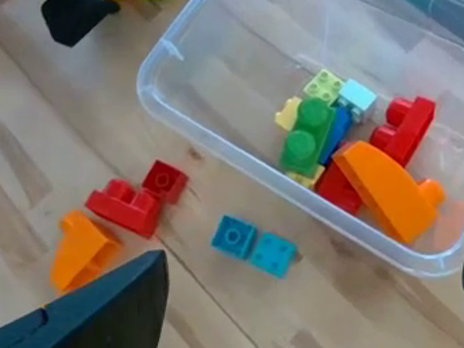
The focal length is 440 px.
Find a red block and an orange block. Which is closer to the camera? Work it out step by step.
Red block: pixel (130, 208), depth ≈ 41.1 cm
Orange block: pixel (402, 201), depth ≈ 36.6 cm
Comparison: 36.6 < 41.1
Closer: orange block
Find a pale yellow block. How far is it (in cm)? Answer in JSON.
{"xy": [285, 118], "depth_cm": 41.2}
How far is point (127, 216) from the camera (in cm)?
40.9
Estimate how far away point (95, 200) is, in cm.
41.7
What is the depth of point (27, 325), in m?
0.068
